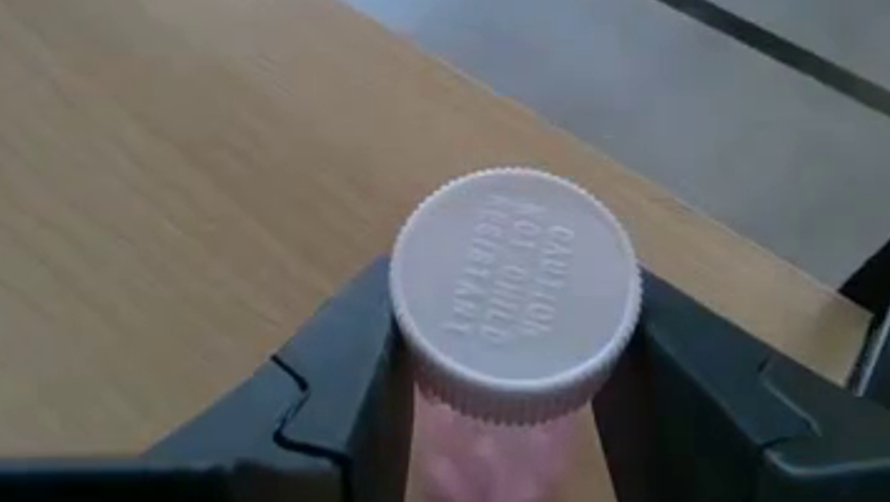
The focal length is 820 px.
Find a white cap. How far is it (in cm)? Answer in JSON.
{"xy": [517, 279], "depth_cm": 8.5}
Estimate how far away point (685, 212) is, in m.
0.17
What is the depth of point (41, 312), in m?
0.14
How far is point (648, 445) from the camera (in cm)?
8.1
